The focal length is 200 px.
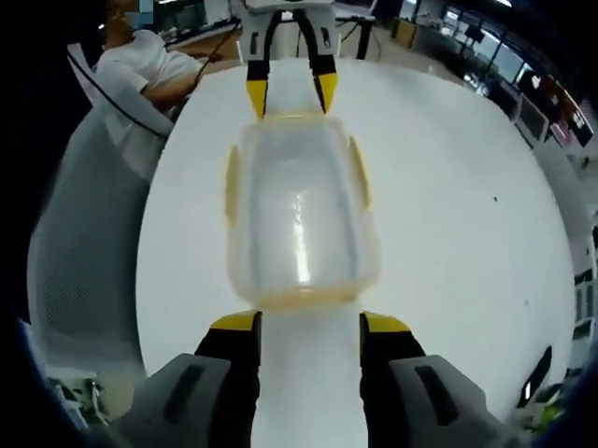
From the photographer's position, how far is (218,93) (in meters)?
0.330

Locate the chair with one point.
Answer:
[84, 243]

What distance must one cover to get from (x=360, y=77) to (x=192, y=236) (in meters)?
0.464

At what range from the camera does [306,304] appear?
0.601 ft

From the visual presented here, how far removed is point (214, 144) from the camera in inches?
10.43

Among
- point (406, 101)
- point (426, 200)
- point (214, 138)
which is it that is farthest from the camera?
point (406, 101)

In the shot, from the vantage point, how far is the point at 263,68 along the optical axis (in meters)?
0.147

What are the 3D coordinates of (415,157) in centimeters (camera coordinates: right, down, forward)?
(16.5, -10.6, 25.4)

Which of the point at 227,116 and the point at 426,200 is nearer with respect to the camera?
the point at 426,200

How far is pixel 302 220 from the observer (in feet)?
0.708

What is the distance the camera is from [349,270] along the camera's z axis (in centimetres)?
19.5

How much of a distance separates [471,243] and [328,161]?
0.231 m

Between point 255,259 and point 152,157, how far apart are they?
0.287 meters

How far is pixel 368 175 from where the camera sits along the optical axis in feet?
0.780

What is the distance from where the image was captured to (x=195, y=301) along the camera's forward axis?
18.2 cm

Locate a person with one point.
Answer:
(140, 69)

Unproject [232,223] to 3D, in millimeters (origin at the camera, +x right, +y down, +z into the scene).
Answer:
(-85, -5, 215)

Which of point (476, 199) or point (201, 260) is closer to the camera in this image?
point (201, 260)

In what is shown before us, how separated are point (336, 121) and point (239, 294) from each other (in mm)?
277
